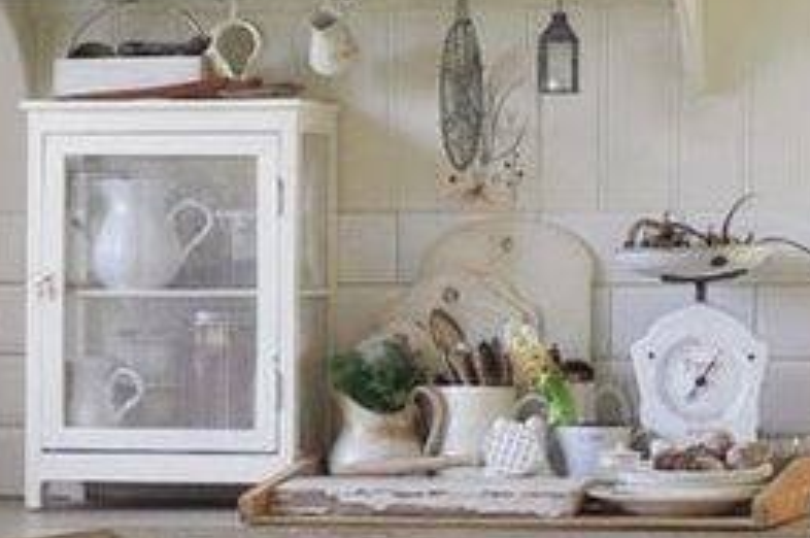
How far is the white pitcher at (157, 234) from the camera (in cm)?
594.5
